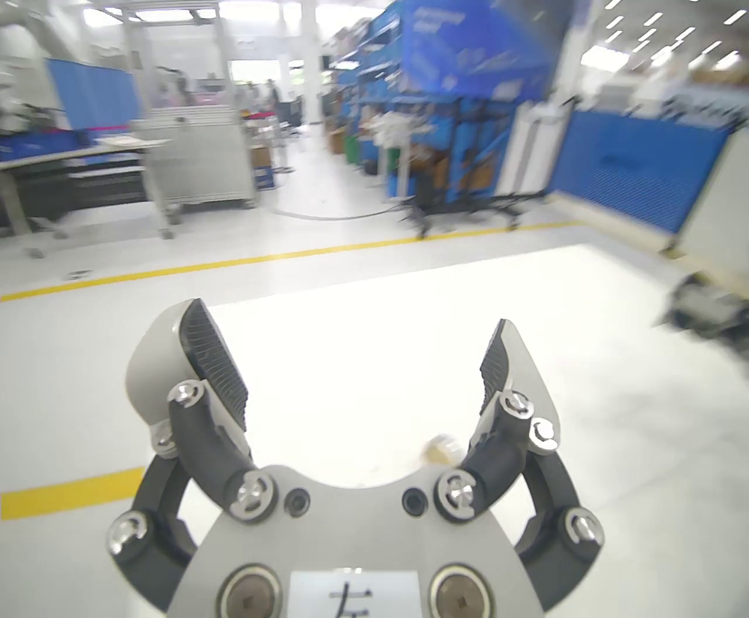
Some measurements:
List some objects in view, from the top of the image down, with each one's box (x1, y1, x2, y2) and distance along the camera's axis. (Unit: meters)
large blue display screen: [401, 0, 573, 102], 2.070 m
blue partition panel: [47, 60, 140, 129], 3.381 m
blue partition panel: [549, 111, 729, 233], 2.176 m
cardboard box: [329, 128, 345, 154], 5.688 m
green bin: [344, 136, 360, 165], 4.939 m
cardboard box: [250, 146, 273, 169], 3.438 m
green bin: [387, 148, 400, 173], 3.547 m
white workbench: [211, 246, 749, 618], 0.376 m
grey black machine: [106, 299, 604, 618], 0.242 m
beige tape roll: [422, 434, 465, 466], 0.290 m

